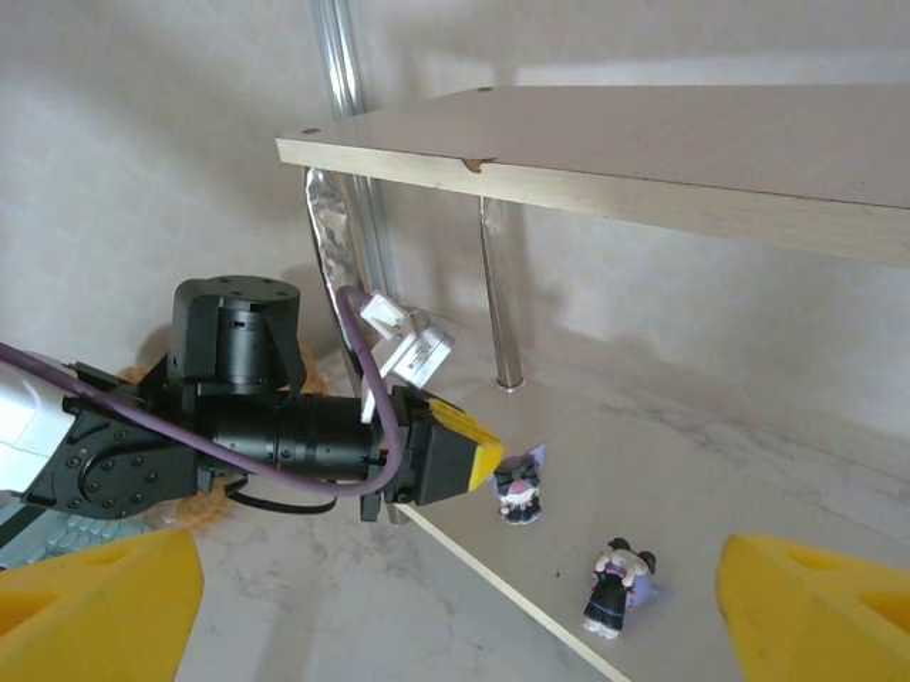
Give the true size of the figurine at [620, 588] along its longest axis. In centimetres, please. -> 5.4 centimetres
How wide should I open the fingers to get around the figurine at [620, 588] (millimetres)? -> 34 millimetres
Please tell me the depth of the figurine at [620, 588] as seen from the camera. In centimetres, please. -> 33.5 centimetres
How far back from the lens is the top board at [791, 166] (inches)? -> 7.0 inches
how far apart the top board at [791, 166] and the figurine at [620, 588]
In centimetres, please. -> 25.8 centimetres
